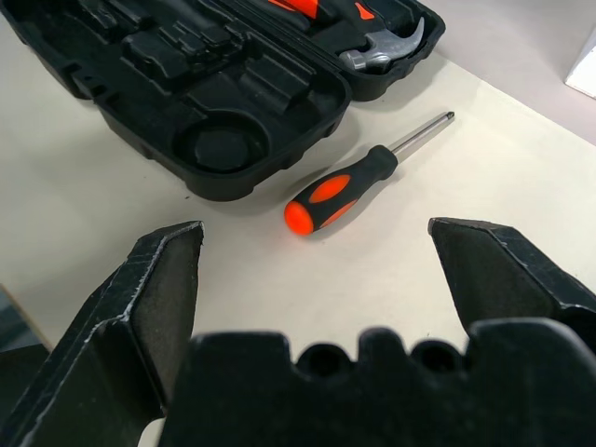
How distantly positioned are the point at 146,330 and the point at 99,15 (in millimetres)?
308

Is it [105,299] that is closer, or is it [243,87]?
[105,299]

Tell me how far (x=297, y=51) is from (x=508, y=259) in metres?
0.255

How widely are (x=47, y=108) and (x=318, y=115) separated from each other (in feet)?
0.611

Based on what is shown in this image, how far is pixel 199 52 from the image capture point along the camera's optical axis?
270mm

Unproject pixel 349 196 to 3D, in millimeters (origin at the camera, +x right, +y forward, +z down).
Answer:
(35, 228, -15)

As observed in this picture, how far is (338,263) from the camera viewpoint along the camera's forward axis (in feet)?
0.725

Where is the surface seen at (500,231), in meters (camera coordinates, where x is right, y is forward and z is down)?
(0.043, 0.076, 0.002)

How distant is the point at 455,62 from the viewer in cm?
37.2

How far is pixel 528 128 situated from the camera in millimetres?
331

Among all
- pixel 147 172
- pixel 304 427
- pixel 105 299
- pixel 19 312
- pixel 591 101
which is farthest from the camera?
pixel 591 101

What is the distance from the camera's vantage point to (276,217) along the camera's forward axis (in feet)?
0.754

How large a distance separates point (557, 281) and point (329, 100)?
235 millimetres

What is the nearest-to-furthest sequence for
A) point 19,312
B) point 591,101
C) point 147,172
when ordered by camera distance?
1. point 19,312
2. point 147,172
3. point 591,101

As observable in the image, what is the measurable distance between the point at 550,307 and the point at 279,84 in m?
0.248

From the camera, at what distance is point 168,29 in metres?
0.283

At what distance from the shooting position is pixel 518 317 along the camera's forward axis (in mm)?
68

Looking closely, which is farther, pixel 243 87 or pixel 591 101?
pixel 591 101

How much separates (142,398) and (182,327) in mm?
17

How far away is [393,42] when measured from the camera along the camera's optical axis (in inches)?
12.46

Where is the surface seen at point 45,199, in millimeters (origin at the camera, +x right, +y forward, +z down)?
(-142, 209, -13)

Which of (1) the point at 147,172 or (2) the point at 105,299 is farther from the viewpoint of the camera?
(1) the point at 147,172

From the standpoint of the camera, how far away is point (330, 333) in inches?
7.70
